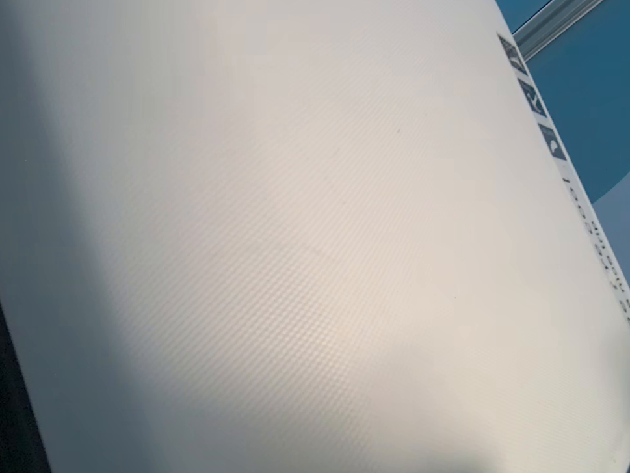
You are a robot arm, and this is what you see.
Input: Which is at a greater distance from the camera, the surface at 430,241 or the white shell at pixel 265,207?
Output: surface at 430,241
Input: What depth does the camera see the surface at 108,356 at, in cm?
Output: 9.0
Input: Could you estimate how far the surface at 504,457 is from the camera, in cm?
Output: 11.0
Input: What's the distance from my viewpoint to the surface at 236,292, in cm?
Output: 8.9
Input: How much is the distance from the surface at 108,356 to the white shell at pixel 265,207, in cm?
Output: 4.3
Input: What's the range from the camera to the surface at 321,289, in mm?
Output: 94
